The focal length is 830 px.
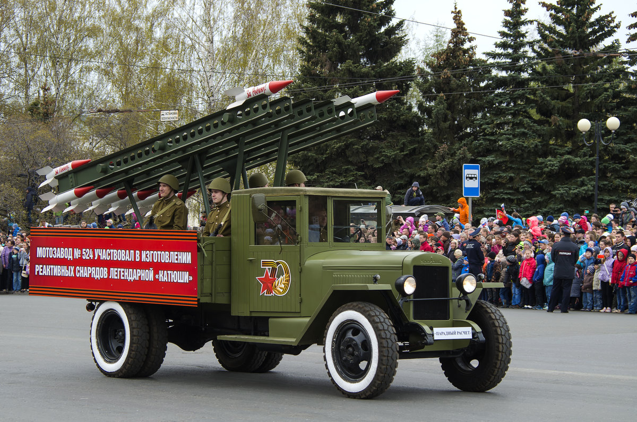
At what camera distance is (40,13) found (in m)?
46.7

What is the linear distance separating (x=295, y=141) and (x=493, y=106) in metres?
26.7

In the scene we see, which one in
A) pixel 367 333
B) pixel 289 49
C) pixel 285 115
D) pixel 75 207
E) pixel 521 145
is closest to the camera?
pixel 367 333

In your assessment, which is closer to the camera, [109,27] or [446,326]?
[446,326]

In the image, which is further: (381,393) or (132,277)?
(132,277)

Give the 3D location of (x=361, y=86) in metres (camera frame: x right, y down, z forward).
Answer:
(1.90, -5.45, 36.19)

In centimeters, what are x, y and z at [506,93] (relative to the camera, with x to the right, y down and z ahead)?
(813, -509, 3566)

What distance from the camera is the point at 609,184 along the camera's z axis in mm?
33094

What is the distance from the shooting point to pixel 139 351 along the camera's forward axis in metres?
9.52

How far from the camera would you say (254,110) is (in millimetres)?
9391

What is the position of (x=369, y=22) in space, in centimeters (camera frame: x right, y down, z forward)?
(223, -829, 3628)

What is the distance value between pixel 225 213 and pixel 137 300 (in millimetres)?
1446

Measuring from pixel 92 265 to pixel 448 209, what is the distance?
21680 millimetres

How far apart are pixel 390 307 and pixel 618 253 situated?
1161cm

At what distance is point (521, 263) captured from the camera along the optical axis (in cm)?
2041

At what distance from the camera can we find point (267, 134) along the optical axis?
1007 centimetres

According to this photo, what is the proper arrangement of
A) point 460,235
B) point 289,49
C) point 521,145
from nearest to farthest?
point 460,235 → point 521,145 → point 289,49

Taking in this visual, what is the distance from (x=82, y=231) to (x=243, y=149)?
2326 millimetres

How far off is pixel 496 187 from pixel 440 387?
2720cm

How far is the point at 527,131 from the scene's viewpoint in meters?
34.7

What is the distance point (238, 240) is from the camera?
9.37 metres

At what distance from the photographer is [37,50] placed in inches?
1834
